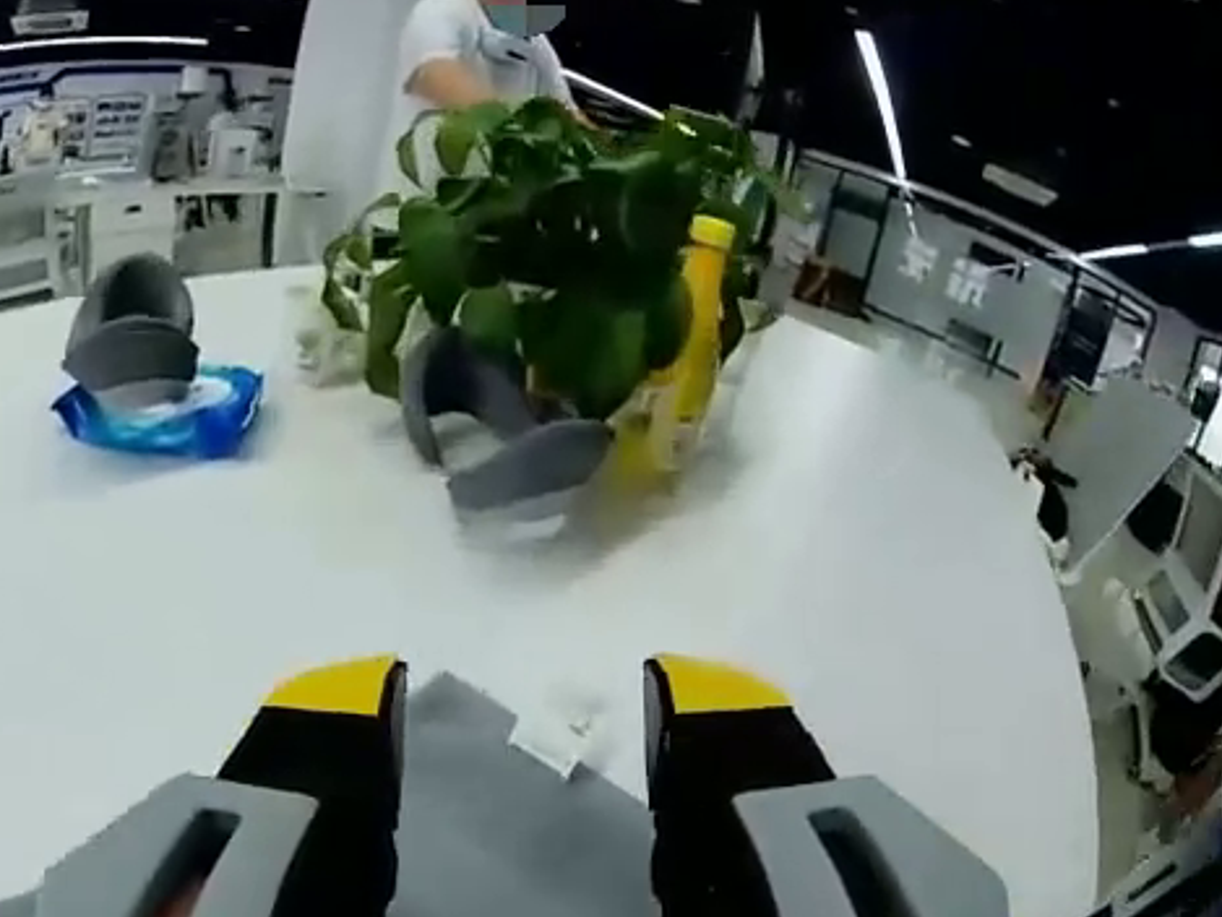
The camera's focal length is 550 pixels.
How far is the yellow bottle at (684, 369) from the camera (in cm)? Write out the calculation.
Actual span ~ 18.4 cm
Endpoints: (659, 468), (724, 221)
Span in the image = sqrt((724 - 659)**2 + (468 - 221)**2) = 255 px
Depth = focal length * actual span / span in the image = 550 * 18.4 / 255 = 39.7 cm
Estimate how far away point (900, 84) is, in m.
3.380
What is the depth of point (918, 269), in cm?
514.1
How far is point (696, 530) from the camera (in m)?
0.388
